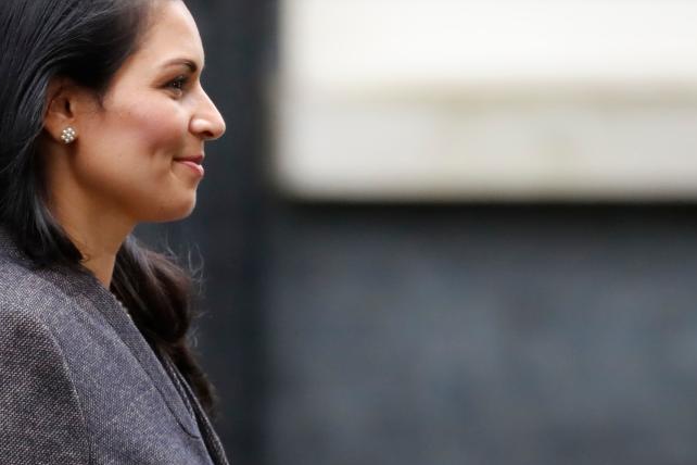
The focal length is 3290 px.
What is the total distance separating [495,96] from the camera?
12294 millimetres

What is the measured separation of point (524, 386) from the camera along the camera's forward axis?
1231cm

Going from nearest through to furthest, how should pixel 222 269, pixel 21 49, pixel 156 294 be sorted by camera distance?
pixel 21 49 < pixel 156 294 < pixel 222 269

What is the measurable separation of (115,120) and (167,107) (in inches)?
3.6

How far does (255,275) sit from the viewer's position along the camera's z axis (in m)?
12.1

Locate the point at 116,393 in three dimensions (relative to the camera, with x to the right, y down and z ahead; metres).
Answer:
(-0.31, 0.22, 4.45)

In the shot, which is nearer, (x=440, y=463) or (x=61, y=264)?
(x=61, y=264)

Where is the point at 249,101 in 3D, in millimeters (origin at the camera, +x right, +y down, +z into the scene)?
(-361, -475, 11952)

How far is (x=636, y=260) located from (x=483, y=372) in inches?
28.1

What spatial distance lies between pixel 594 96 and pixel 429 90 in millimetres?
616

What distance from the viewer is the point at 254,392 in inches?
478

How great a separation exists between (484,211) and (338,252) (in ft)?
1.86

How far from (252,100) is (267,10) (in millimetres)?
341

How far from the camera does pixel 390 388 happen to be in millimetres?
12309

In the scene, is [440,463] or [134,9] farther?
[440,463]

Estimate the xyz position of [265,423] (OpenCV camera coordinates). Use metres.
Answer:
(-0.31, 0.71, 12.27)

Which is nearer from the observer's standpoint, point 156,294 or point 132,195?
point 132,195

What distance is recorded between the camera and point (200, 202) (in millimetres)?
11899

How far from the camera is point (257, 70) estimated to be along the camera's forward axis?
12.0m

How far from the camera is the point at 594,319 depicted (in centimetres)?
1235

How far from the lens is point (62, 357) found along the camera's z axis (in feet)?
14.0

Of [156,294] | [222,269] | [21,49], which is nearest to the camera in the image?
[21,49]

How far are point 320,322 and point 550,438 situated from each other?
96cm
